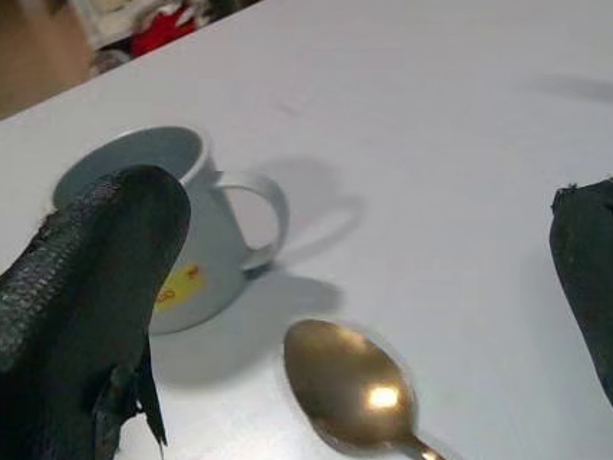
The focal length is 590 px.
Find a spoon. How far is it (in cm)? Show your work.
Location: (358, 390)
Opposite edges: (332, 445), (413, 391)
Size in pixels = sqrt((413 - 332)^2 + (445 - 391)^2) = 97 px
Actual size: about 3.8 cm
Depth = focal length * actual size / size in pixels = 590 * 3.8 / 97 = 23.1 cm
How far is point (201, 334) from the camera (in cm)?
29.0
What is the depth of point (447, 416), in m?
0.224
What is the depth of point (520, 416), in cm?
21.6
